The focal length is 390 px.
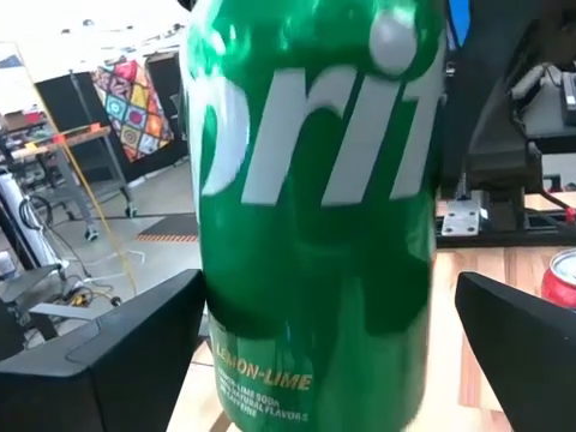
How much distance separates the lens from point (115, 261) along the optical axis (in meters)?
3.122

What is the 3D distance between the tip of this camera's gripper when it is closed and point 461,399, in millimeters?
305

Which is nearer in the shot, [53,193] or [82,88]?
[53,193]

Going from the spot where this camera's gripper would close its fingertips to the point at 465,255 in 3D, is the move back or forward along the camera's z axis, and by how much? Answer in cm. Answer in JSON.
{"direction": "forward", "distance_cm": 43.5}

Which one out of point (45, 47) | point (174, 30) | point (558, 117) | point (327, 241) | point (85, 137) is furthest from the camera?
point (174, 30)

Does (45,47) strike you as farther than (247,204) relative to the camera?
Yes

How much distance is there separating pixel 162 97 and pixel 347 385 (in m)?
5.866

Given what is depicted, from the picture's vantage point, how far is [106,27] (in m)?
4.999

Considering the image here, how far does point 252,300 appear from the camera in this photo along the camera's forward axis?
0.279 feet

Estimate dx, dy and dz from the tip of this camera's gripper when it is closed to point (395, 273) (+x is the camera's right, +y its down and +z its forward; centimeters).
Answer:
(1.0, -0.8, -2.7)

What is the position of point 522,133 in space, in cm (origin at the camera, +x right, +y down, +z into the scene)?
(29.0, -10.1, 47.1)

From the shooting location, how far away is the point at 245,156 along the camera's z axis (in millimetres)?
79

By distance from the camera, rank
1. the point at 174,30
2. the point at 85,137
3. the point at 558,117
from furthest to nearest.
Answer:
the point at 174,30
the point at 85,137
the point at 558,117

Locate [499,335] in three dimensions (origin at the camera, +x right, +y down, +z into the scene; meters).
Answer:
(0.048, 0.027, 0.086)

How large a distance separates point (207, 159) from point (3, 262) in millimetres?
3625

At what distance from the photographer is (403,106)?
7.4 centimetres

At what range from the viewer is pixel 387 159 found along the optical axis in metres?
0.076

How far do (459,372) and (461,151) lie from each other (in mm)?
345

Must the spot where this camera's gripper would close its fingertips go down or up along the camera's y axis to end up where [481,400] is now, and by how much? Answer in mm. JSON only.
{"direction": "down", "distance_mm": 141}

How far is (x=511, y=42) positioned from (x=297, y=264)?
0.233ft

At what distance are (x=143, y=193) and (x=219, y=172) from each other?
5.161 meters

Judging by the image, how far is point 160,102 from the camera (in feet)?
17.850

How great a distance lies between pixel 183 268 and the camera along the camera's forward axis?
2.766 m

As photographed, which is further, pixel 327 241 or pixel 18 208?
pixel 18 208

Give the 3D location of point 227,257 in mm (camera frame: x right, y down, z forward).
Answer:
(-13, 9, 86)

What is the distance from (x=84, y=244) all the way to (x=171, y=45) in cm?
313.7

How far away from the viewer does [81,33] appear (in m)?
4.891
